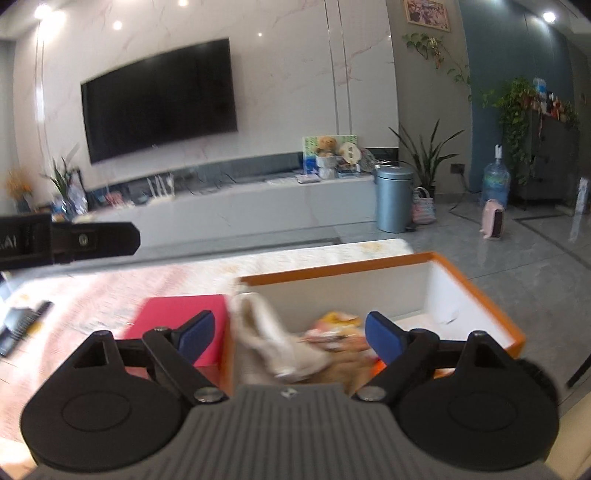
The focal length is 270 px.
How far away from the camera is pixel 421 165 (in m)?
1.92

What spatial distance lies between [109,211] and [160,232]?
0.49 metres

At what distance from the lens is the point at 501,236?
4.801 feet

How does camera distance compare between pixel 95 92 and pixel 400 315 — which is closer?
pixel 400 315

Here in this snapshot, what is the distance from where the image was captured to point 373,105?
1.75 metres

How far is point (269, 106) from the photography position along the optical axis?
1.72m

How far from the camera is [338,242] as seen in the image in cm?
162.9

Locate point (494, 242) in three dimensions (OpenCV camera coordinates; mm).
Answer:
(1279, -44, 1414)

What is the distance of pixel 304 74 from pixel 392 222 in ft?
3.82

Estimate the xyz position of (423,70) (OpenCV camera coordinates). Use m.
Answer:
(1.022, -1.378, 1.640)

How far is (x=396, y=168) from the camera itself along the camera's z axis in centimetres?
158.5

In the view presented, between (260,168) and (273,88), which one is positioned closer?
(273,88)

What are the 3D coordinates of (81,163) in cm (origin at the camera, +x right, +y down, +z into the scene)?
(-171.0, -69.6, 170.6)

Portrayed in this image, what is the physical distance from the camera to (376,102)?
1.75 m

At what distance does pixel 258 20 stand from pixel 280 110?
727 millimetres

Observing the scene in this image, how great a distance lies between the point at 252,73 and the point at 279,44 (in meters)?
0.29

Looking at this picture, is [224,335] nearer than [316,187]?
Yes

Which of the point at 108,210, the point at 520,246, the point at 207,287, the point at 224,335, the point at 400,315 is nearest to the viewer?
the point at 224,335

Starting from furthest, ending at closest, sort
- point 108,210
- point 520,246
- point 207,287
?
1. point 108,210
2. point 520,246
3. point 207,287

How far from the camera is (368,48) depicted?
1571 millimetres

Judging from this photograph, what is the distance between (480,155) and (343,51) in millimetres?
1438

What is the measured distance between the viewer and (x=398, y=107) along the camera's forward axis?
1.77 metres

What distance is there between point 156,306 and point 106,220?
1829 mm
